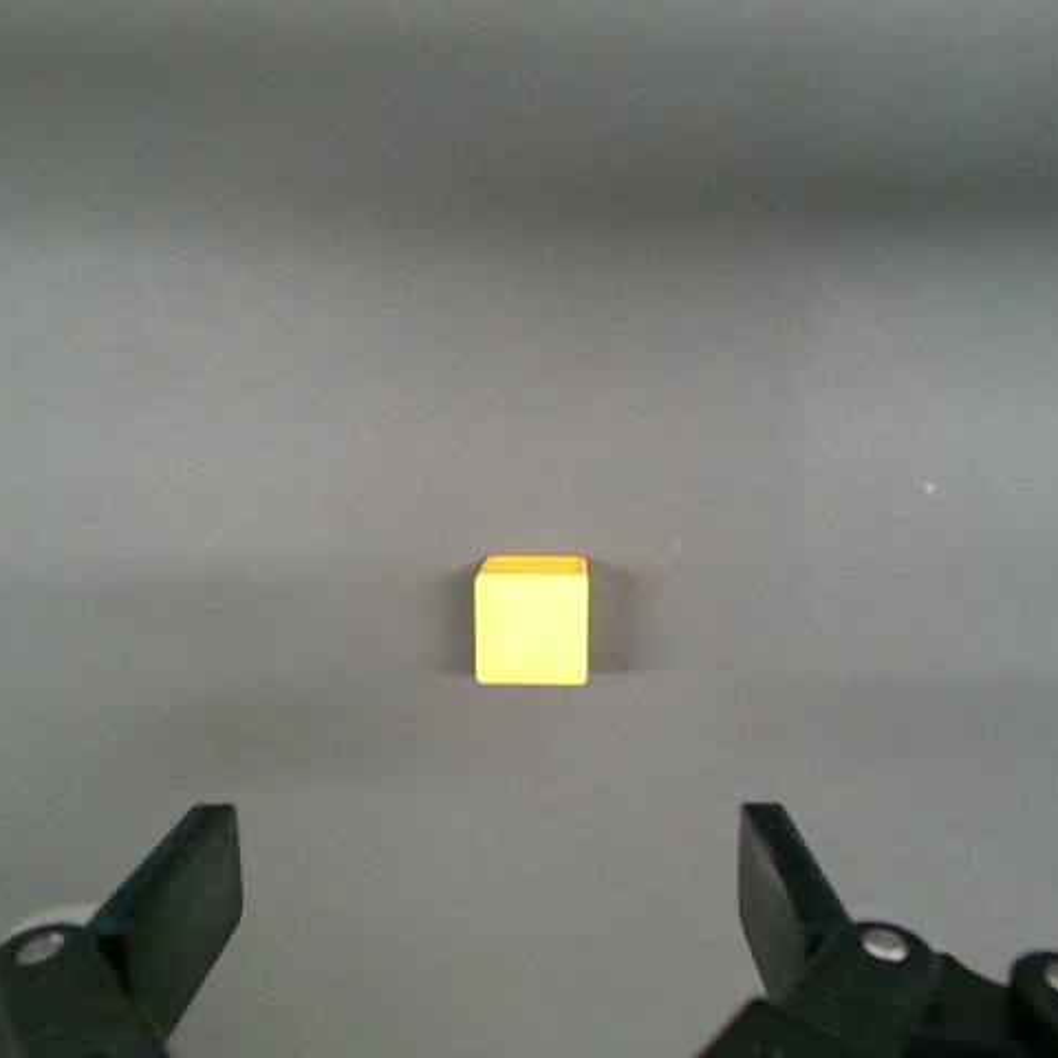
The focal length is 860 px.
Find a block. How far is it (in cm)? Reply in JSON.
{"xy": [530, 596], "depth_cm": 38.1}
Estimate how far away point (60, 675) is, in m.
0.442
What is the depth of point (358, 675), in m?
0.437
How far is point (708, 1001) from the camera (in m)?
0.460
